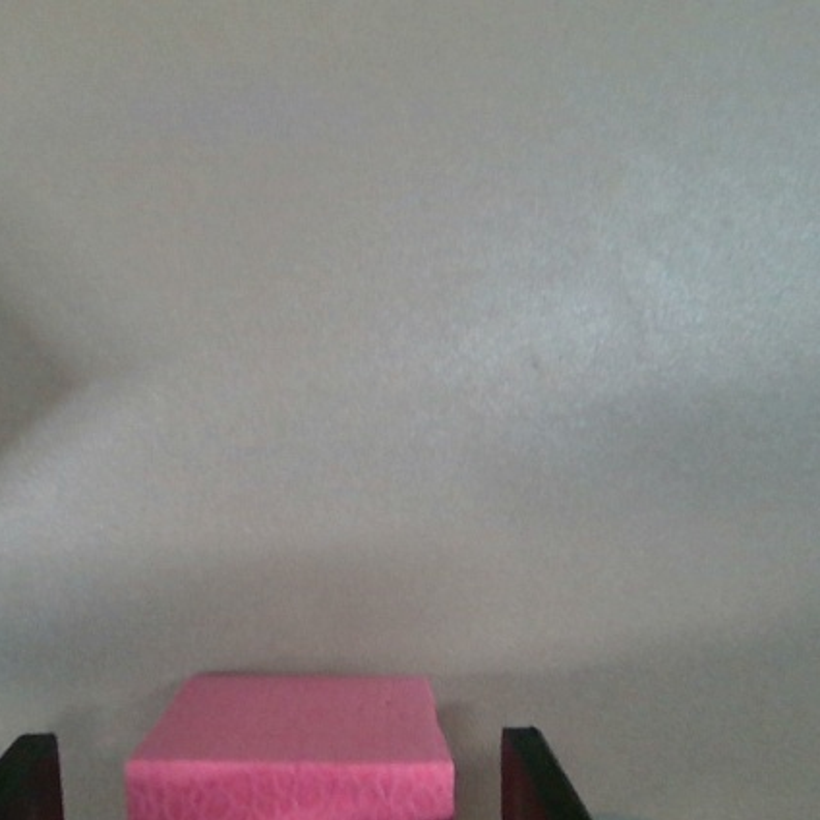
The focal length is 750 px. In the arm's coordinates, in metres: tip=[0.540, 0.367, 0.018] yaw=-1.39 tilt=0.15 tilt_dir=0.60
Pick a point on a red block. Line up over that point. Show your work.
Red block: pixel (291, 803)
Where the gripper would land: (284, 739)
Gap right in the image ≈ 0.007 m
Gap up in the image ≈ 0.003 m
Image right, in the arm's axes = (cos(yaw), sin(yaw)) = (cos(-1.39), sin(-1.39)) = (0.180, -0.984)
Image up, in the arm's axes = (-sin(yaw), cos(yaw)) = (0.984, 0.180)
Move = gap right × image right + gap up × image up = 0.007 × (0.180, -0.984) + 0.003 × (0.984, 0.180) = (0.004, -0.006) m
Goal = tip + move = (0.540, 0.367) + (0.004, -0.006) = (0.544, 0.361) m
Length of the move = √(0.004² + (-0.006)²) = 0.007 m
Lined up to begin with (within 0.02 m)? 0.007 < 0.02, so yes
